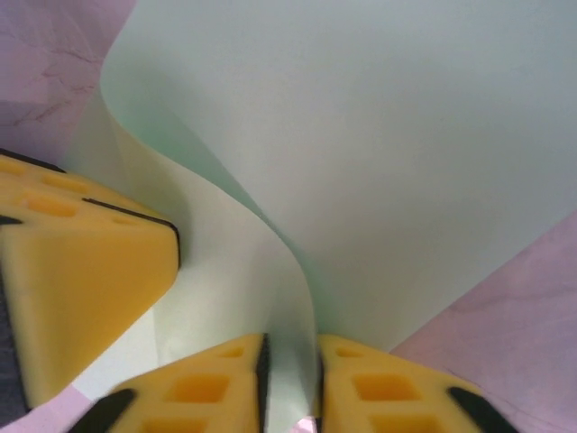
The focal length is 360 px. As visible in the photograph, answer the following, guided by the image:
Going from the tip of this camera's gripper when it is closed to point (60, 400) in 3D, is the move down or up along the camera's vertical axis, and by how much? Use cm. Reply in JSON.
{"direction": "down", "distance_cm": 3.1}

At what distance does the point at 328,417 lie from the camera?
65 mm

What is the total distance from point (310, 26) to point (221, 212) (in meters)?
0.046

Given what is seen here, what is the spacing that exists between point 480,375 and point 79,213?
0.097m

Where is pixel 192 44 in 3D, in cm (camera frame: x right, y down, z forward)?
(-2.1, -3.9, 8.0)

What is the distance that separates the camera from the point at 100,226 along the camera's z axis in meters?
0.069

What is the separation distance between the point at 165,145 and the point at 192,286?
3.8cm

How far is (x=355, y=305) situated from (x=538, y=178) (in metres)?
0.047

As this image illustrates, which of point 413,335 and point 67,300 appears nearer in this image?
point 67,300

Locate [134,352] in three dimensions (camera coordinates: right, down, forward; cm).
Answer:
(-4.7, 4.2, 11.1)

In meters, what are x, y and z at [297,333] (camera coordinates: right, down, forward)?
(0.003, 0.029, 0.090)

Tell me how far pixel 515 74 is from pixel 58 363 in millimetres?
99

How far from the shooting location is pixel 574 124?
0.064m

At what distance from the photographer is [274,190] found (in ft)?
0.276

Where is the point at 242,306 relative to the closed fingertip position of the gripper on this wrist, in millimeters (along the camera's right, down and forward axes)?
(-12, -12, 0)

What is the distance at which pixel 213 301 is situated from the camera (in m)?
0.096

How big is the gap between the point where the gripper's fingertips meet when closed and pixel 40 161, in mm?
88

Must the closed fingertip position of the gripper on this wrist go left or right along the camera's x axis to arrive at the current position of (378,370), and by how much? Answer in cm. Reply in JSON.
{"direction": "right", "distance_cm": 1.7}

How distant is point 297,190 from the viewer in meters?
0.082

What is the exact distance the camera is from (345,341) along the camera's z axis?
8.2 centimetres

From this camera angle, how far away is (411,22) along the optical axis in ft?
0.220

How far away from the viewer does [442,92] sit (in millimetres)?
69

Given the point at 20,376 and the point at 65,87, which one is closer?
the point at 20,376

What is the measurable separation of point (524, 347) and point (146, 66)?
0.108m

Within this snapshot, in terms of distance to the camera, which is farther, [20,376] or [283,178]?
[283,178]
